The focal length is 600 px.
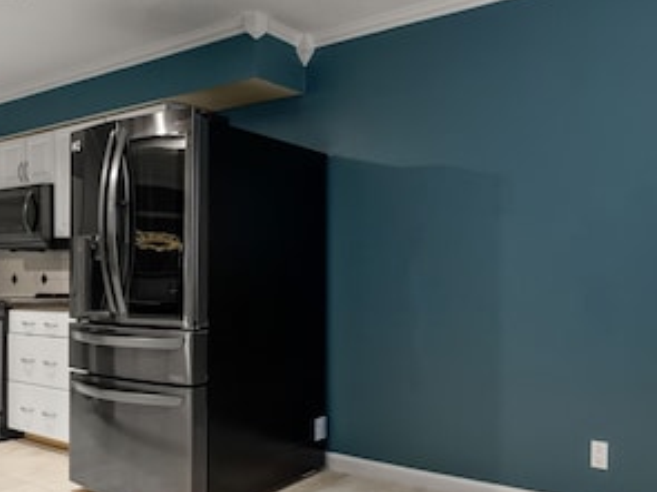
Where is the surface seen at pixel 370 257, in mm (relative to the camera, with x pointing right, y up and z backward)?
(254, -69, -3245)

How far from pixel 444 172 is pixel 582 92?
76cm

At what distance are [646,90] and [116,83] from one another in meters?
3.25

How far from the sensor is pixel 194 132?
2.67 m

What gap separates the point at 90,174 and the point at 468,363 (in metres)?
2.00

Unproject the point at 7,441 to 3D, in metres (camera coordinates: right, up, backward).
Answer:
(-2.03, -1.30, -4.22)

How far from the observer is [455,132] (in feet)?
9.69

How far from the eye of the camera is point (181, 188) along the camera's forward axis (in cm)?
272

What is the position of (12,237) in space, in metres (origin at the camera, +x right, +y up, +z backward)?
(-2.09, 0.03, -4.52)

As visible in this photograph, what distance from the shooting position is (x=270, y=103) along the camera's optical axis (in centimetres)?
377

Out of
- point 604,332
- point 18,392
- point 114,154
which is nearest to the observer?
point 604,332

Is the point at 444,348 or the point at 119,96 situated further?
the point at 119,96

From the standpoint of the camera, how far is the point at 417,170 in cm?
309

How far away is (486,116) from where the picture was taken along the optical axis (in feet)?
9.33

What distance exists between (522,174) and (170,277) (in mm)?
1645

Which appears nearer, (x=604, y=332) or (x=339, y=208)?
(x=604, y=332)

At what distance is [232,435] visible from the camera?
9.08 feet

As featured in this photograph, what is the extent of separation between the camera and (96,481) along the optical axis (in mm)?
2981

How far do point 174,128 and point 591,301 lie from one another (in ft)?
6.37

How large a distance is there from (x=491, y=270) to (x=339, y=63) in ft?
4.86

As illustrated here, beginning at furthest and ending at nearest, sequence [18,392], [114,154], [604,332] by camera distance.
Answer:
[18,392] → [114,154] → [604,332]

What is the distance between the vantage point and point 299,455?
311 cm
